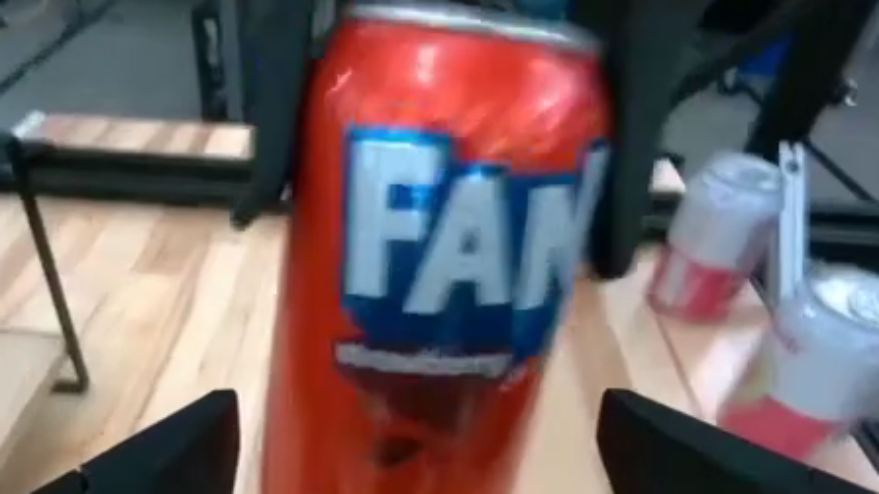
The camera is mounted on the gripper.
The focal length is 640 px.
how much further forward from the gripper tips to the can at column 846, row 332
22.3 cm.
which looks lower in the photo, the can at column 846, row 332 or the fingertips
The fingertips.
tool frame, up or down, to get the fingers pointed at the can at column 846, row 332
Down.
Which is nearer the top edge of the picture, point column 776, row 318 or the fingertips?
Point column 776, row 318.
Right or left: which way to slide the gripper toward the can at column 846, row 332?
Right.
